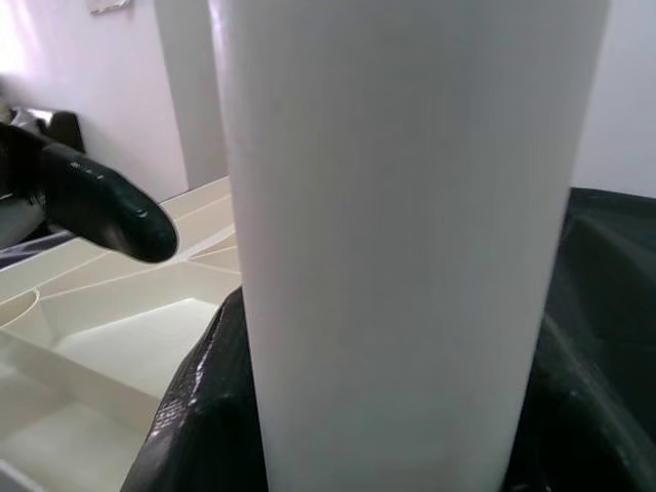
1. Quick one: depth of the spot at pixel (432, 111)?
4.3 cm
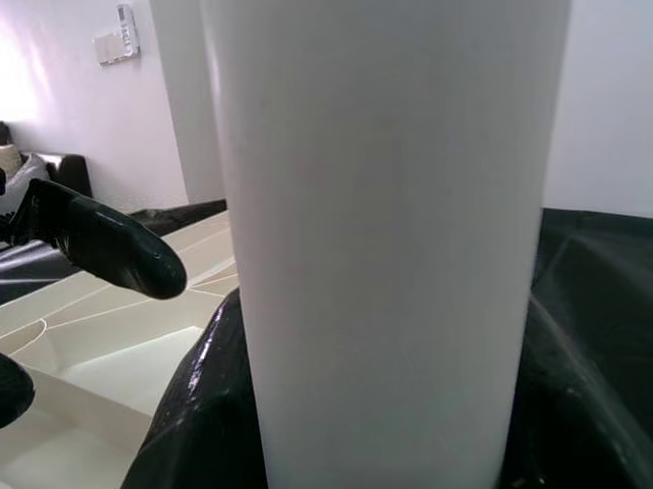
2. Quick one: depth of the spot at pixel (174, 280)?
16.1 cm
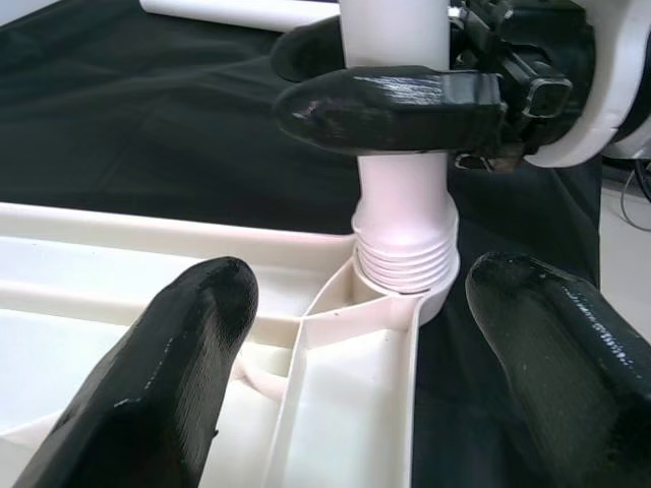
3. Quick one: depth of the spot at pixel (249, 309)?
9.5 cm
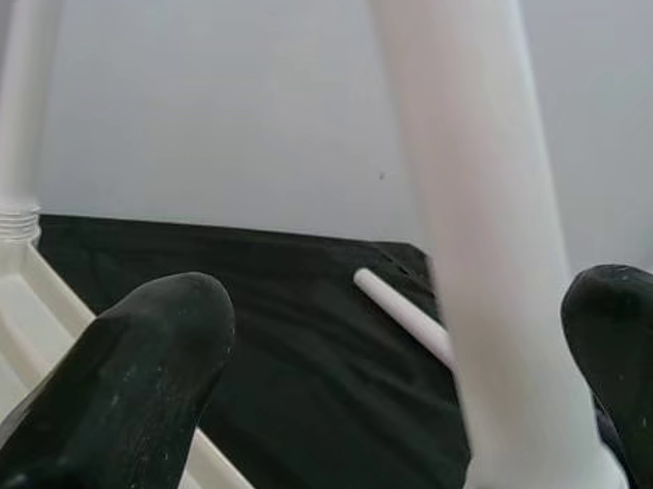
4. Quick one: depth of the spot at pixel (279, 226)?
75.8 cm
